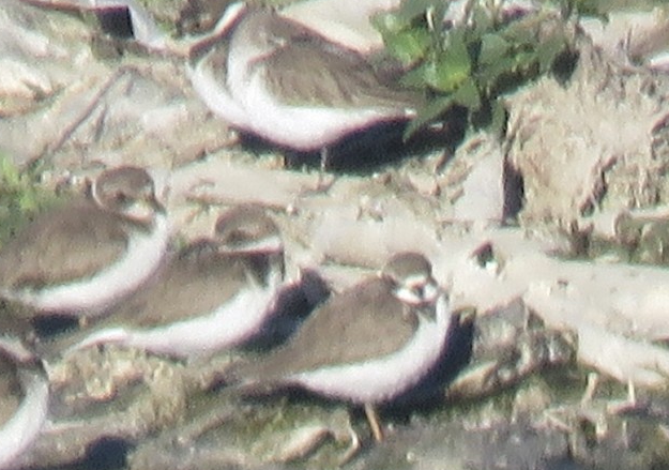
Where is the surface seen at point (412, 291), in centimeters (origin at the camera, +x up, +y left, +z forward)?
(-22, -30, 1105)

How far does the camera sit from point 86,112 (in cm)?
1350

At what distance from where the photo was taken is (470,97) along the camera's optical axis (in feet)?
41.7

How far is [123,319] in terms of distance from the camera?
11.5 m

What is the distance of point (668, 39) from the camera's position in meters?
13.1

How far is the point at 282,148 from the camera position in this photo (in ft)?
43.7

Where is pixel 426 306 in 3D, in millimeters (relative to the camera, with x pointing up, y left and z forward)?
(-275, -353, 11052)

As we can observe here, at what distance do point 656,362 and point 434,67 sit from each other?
2257mm

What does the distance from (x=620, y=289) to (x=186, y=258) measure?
1.75 meters

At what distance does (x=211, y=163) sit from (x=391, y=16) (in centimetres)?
108

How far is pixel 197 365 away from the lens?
38.2ft

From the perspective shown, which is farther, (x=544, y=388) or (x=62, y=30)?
(x=62, y=30)

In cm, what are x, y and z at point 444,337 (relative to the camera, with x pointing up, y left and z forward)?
(-40, -42, 1111)

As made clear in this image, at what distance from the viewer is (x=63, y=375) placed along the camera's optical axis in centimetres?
1184

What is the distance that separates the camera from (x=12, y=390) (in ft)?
33.9

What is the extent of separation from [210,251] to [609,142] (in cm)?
192

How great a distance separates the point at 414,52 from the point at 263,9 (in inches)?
64.6

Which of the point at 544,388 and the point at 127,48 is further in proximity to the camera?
the point at 127,48

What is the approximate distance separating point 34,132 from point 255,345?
2150 millimetres

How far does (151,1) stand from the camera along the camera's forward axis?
15450mm
